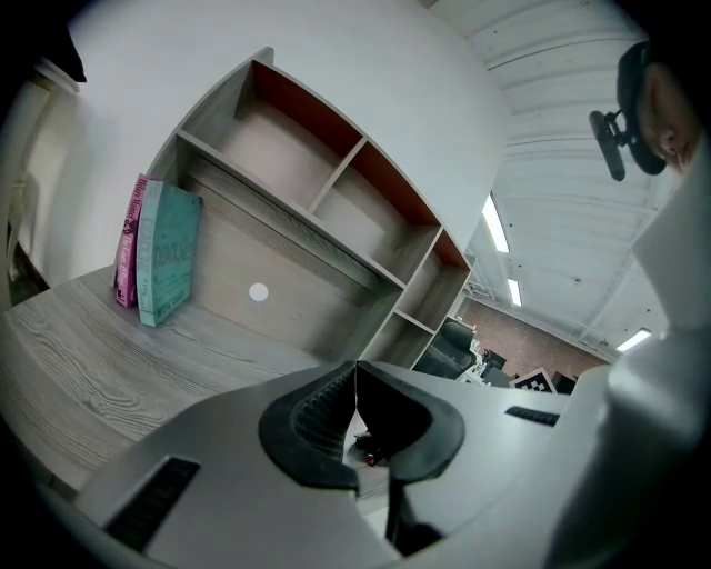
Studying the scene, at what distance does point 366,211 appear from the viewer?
0.468 meters

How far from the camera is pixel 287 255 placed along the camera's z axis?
1.367 ft

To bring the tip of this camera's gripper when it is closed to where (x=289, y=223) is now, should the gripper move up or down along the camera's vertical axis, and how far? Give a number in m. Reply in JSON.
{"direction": "up", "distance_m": 0.197}

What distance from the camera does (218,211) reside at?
31.9 centimetres

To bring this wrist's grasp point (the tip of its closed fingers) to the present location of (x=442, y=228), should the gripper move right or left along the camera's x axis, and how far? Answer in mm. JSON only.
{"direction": "right", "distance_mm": 245}

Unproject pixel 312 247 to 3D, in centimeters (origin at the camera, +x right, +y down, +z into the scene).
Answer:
(-10.7, -9.3, 42.6)

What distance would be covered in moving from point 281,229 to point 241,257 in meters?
0.123

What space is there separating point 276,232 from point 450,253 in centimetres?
56.3

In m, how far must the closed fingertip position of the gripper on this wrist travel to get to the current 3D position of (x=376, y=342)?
0.556

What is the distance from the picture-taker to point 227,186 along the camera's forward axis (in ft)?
0.989

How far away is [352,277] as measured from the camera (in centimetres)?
50.3

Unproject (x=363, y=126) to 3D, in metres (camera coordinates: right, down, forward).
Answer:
(0.029, -0.453, 0.380)

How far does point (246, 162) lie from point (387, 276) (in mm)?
442

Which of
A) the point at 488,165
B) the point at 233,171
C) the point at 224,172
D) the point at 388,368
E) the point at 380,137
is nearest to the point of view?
the point at 388,368

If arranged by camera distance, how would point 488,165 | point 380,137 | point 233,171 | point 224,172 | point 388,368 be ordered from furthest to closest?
point 488,165 → point 380,137 → point 224,172 → point 233,171 → point 388,368

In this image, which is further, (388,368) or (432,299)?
(432,299)

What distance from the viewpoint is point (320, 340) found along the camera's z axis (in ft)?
1.725

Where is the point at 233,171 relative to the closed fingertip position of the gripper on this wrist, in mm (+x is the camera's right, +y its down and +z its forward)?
(-227, -256, 125)

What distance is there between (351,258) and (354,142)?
0.292 meters

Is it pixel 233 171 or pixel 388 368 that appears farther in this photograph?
pixel 233 171

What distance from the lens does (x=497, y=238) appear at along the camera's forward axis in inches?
69.70

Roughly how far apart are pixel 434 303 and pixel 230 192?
2.407ft

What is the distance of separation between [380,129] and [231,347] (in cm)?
71.4

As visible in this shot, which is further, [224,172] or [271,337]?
[271,337]

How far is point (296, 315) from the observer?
0.472 m

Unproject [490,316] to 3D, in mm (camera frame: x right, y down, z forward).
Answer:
(4109, 1008, 4187)

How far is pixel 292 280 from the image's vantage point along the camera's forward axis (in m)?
0.441
